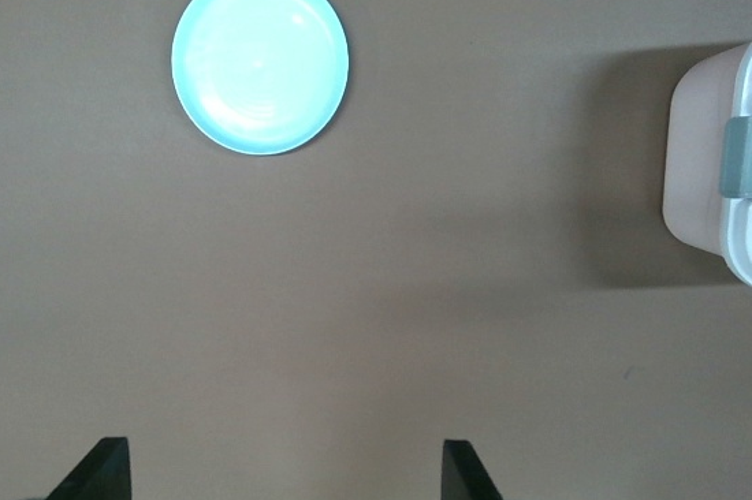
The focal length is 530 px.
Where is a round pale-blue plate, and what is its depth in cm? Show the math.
Location: (261, 62)
Endpoints: (171, 61), (349, 61)
Apparent size = 349 - 171 = 178 px
Physical size ≈ 18.6 cm
Distance from the camera = focal length * physical size / apparent size = 530 * 18.6 / 178 = 55.4 cm
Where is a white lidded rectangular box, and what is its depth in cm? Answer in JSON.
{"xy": [711, 156], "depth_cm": 47.3}
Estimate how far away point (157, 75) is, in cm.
57.1
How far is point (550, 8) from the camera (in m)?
0.541
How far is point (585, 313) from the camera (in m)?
0.608
